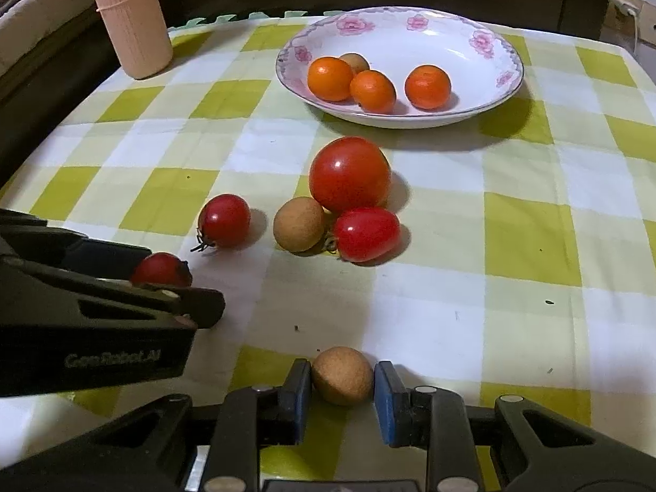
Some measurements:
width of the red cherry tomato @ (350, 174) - 4.3 cm
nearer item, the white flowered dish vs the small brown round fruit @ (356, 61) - The small brown round fruit
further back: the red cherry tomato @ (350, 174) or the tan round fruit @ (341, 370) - The red cherry tomato
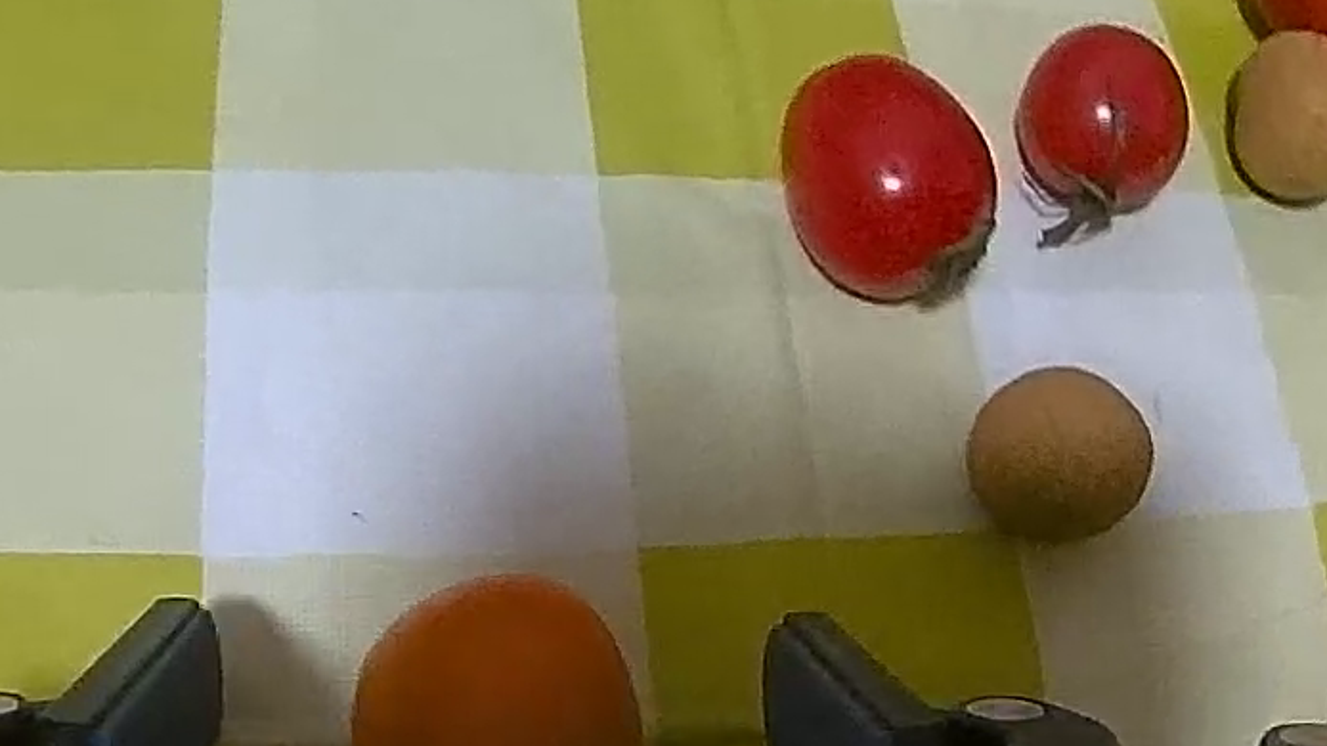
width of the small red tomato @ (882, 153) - 3.1 cm
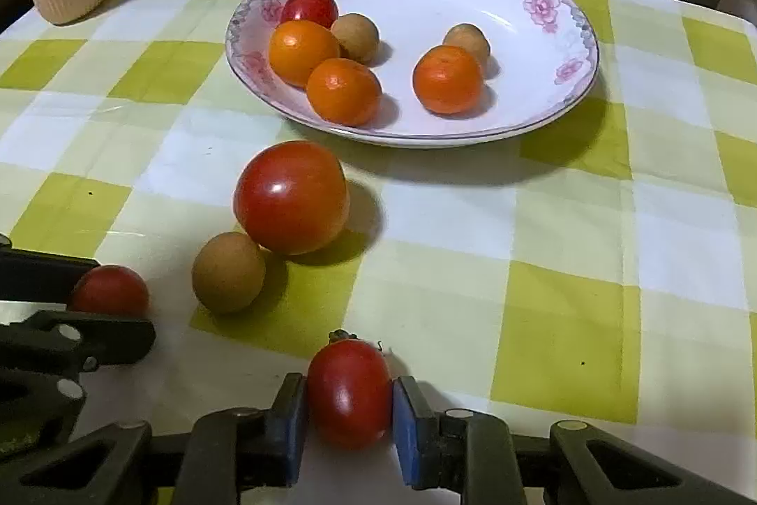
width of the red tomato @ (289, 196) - 4.2 cm
